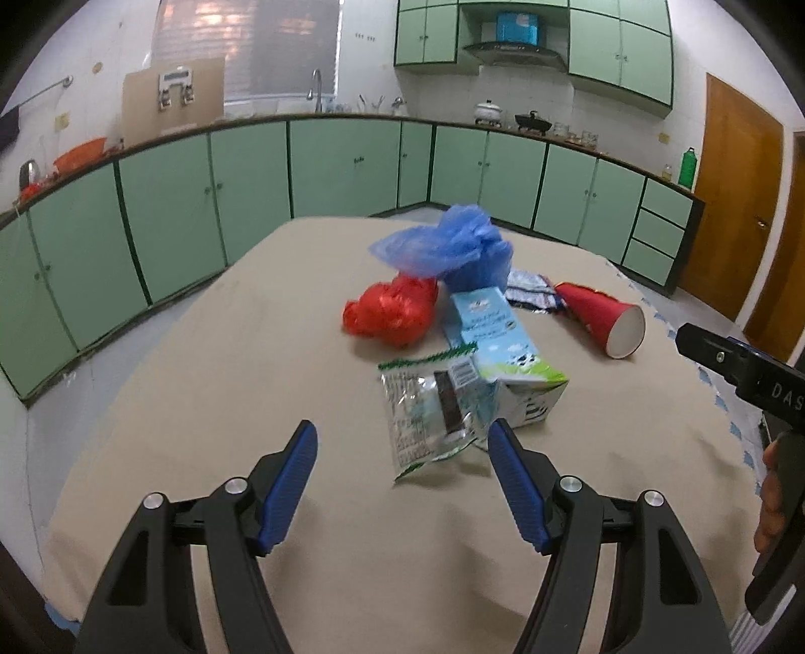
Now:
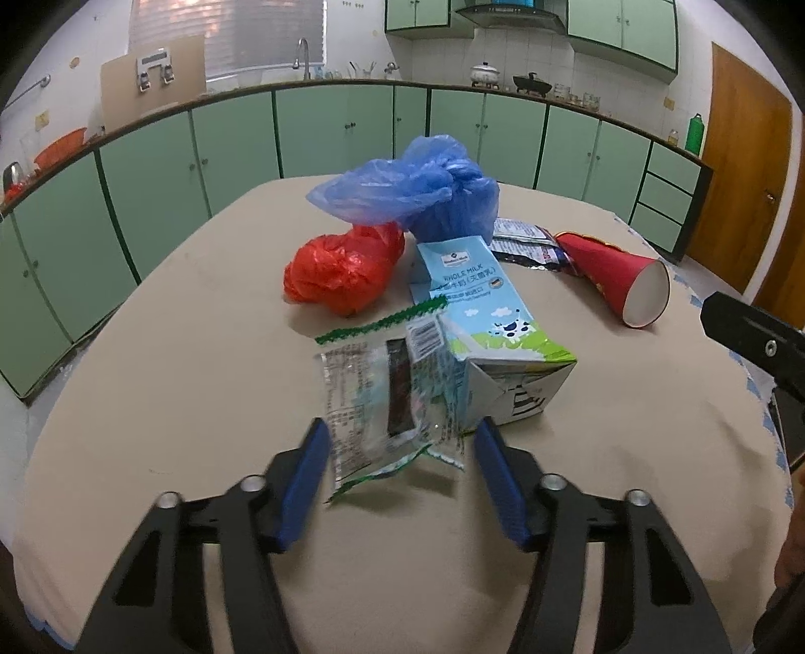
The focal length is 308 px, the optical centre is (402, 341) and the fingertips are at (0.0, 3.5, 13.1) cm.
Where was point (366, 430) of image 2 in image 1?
[426, 430]
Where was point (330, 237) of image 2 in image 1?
[387, 284]
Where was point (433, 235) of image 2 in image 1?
[463, 286]
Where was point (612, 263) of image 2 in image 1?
[598, 308]
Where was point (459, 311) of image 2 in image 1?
[484, 346]
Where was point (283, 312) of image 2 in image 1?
[344, 341]
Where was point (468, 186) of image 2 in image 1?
[490, 248]
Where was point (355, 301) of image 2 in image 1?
[409, 338]
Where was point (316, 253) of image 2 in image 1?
[382, 299]
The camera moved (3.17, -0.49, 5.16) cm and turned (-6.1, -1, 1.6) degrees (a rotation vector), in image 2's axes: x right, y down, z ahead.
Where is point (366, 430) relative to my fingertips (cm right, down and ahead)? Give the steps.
In image 1: (426, 430)
Lens distortion: small
Corrected for the turn = (426, 430) rotated by (6.1, 1, -1.6) degrees = (433, 395)
Parallax in x = 433 − 366 = 67 px
Pixels from centre = 433 − 402 = 31 px
Depth = (focal length × move right − pixels from centre × move ahead) ÷ parallax = (308 × 3.17 − 31 × 5.16) ÷ 67 = (976.36 − 159.96) ÷ 67 = 816.4 ÷ 67 = 12.2 cm
Right of the camera = (x − centre x) × depth ÷ focal length = (366 − 402) × 12.2 ÷ 308 = -1.4 cm
Down from the camera = (y − centre y) × depth ÷ focal length = (430 − 341) × 12.2 ÷ 308 = 3.5 cm
Offset = (right, down, depth) − fingertips = (-1.4, 3.5, 12.2) − (0.0, 3.5, 13.1) = (-1.4, 0.0, -0.9) cm
Between the fingers? yes
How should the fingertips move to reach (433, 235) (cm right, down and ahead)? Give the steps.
In image 1: (463, 286)
Lens distortion: small
Corrected for the turn = (463, 286) rotated by (6.1, 1, -1.6) degrees = (468, 249)
Parallax in x = 468 − 433 = 35 px
Pixels from centre = 468 − 402 = 66 px
Depth = (focal length × move right − pixels from centre × move ahead) ÷ parallax = (308 × 3.17 − 66 × 5.16) ÷ 35 = (976.36 − 340.56) ÷ 35 = 635.8 ÷ 35 = 18.2 cm
Right of the camera ≈ 1.9 cm
Down from the camera ≈ -6.6 cm
Offset = (right, down, depth) − fingertips = (1.9, -6.6, 18.2) − (0.0, 3.5, 13.1) = (1.9, -10.1, 5.1) cm
Between the fingers? no
